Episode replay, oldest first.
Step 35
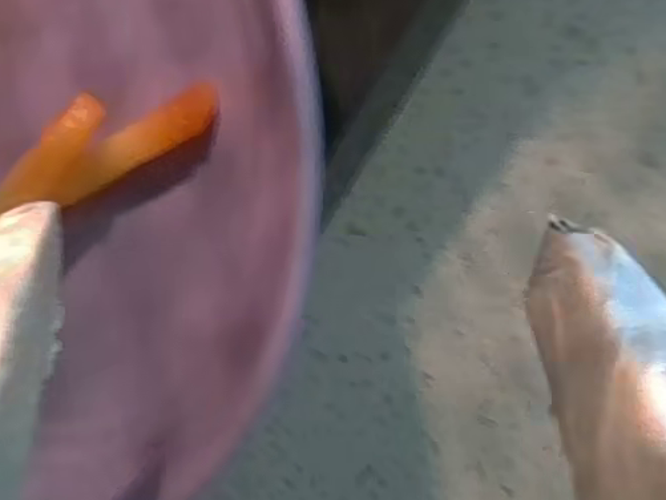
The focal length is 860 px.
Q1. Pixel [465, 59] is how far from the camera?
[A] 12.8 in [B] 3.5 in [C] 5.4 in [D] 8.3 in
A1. [D]

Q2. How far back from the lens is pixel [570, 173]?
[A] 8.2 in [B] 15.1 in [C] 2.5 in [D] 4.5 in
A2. [A]

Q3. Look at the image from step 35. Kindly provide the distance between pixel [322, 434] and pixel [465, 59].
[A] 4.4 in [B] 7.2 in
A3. [A]

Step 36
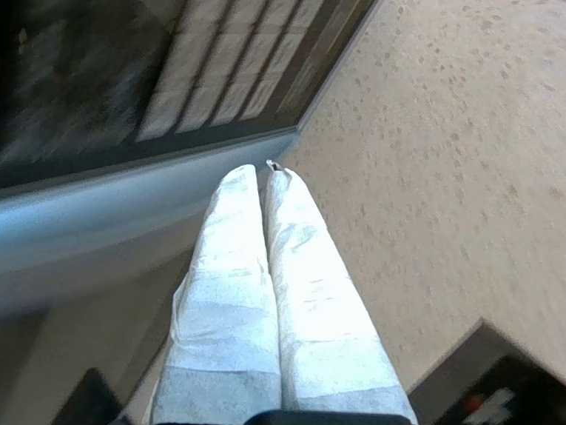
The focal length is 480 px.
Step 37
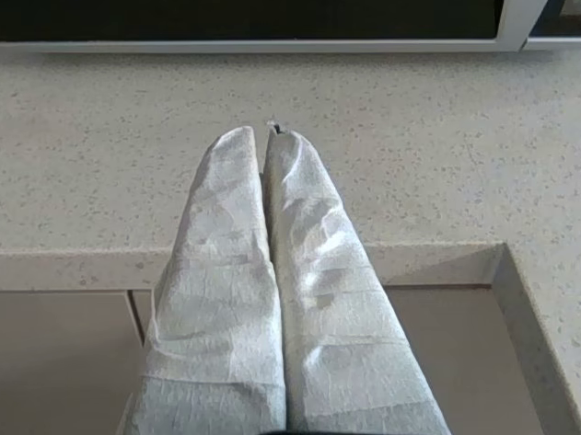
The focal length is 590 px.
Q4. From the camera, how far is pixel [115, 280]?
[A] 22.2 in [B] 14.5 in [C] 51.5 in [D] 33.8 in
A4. [B]

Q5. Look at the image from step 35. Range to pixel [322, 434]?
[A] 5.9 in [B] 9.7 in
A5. [B]

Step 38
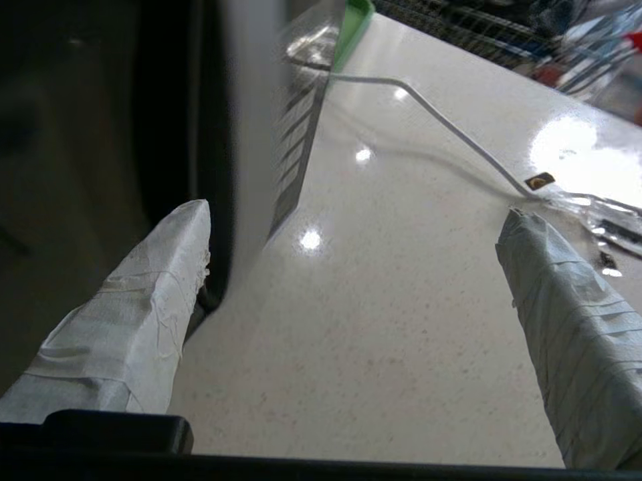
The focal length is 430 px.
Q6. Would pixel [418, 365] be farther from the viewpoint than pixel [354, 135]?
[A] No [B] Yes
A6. [A]

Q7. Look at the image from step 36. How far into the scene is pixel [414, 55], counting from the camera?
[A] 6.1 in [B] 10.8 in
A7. [B]

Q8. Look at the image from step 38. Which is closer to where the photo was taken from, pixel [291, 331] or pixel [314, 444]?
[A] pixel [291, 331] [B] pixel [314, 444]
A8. [B]

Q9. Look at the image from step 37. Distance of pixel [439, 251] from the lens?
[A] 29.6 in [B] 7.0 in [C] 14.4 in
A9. [C]

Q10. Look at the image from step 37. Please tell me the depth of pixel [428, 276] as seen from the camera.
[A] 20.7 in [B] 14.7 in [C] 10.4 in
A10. [B]

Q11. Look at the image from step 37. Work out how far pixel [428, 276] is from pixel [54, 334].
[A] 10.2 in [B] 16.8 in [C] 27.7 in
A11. [A]

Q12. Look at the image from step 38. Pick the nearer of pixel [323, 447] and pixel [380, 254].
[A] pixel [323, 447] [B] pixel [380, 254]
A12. [A]

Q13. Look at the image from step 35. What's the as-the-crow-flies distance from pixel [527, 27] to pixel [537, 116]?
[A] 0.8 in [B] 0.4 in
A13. [A]

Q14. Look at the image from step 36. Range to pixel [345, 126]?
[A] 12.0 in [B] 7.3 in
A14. [A]

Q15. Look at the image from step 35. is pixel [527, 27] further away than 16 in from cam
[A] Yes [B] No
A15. [B]

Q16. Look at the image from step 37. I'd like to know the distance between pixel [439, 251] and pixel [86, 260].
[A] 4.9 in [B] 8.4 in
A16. [B]

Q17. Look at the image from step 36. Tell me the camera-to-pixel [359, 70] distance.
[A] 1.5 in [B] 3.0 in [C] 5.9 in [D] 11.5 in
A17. [D]

